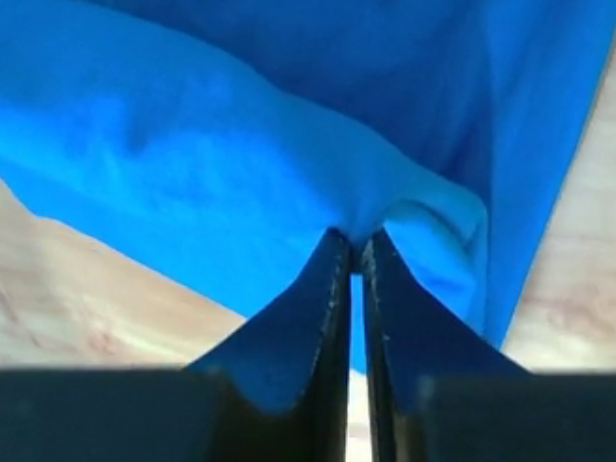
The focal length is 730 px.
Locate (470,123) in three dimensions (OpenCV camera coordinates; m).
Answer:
(0.053, -0.035, 0.232)

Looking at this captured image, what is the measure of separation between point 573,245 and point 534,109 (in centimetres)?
5.6

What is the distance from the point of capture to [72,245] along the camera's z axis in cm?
41.3

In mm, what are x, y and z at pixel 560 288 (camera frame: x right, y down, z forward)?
(91, 20, 260)

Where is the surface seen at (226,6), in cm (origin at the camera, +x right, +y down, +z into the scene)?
(-3.0, -8.2, 26.0)

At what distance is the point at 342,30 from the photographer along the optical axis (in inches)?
9.50

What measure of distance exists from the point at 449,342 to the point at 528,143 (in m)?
0.154

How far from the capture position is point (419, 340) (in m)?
0.087

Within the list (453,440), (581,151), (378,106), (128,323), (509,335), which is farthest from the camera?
(128,323)

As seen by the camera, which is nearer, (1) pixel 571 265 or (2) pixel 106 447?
(2) pixel 106 447

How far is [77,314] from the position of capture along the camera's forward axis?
451 millimetres

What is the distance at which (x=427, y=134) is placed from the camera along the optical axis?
0.242 m

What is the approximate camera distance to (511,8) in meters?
0.206

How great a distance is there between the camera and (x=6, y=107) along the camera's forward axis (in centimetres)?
18.9

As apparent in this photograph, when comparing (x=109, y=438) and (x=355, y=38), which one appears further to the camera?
(x=355, y=38)

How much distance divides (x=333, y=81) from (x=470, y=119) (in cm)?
5.1

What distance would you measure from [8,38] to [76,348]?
0.313 m

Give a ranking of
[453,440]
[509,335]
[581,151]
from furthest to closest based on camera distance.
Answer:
[509,335] → [581,151] → [453,440]

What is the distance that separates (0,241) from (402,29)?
1.043 feet

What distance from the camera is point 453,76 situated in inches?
8.97

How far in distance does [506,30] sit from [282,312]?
0.146m

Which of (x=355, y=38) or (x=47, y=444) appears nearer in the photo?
(x=47, y=444)

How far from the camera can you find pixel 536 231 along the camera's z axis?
0.244m
